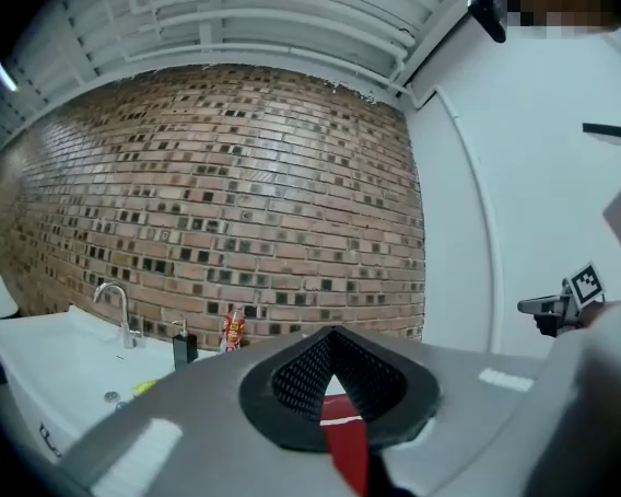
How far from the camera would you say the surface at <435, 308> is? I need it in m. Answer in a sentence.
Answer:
That's 0.695 m.
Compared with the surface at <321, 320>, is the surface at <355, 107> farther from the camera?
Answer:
Yes.
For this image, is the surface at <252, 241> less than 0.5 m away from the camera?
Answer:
No.
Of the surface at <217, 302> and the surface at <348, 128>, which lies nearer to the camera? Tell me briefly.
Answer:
The surface at <217, 302>.
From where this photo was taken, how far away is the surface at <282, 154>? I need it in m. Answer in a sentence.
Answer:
I'd estimate 0.711 m.
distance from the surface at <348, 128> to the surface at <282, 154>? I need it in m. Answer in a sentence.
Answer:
That's roughly 0.449 m.
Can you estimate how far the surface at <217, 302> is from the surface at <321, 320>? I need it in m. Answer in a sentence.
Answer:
My estimate is 0.416 m.
